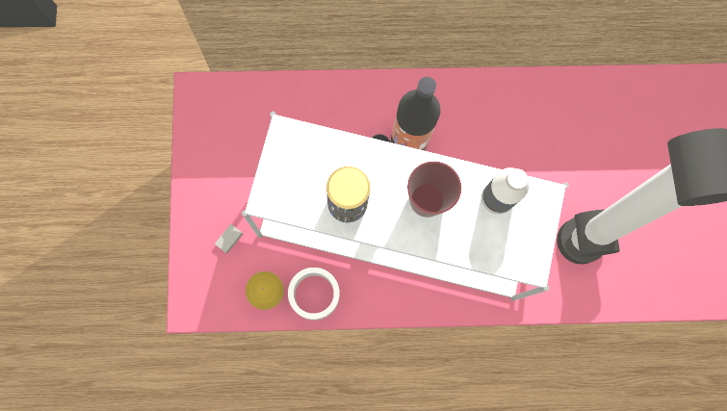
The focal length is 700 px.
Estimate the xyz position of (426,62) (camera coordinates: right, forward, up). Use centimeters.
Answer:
(17.1, 192.1, 39.1)

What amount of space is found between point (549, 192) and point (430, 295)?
32.5 centimetres

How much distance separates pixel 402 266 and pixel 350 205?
35.5 cm

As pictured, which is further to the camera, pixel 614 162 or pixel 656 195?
pixel 614 162

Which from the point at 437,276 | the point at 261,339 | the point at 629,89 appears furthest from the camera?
the point at 261,339

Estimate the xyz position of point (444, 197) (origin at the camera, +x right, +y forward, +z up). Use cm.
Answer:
(13.4, 116.8, 1.3)

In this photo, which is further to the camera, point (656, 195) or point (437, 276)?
point (437, 276)

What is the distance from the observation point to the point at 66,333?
223.2 centimetres

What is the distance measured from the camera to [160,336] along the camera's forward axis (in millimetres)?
2240

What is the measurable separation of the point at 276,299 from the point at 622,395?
4.684ft

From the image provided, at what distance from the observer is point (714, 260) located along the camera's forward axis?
1405 millimetres

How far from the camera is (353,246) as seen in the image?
1.37 metres

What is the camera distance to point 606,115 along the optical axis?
1.46 metres

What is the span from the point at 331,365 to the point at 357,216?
48.05 inches

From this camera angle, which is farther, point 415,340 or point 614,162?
point 415,340

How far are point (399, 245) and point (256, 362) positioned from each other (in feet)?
4.02

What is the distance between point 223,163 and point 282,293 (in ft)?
0.97

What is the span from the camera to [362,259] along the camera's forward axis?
4.490 feet

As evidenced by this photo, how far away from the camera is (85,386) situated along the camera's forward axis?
220.1cm

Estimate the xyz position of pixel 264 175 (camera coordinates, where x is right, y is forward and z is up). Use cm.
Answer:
(-16.7, 117.7, 5.0)

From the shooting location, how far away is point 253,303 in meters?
1.31

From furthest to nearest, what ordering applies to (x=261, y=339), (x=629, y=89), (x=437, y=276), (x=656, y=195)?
(x=261, y=339)
(x=629, y=89)
(x=437, y=276)
(x=656, y=195)

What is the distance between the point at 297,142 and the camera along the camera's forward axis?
3.907 feet
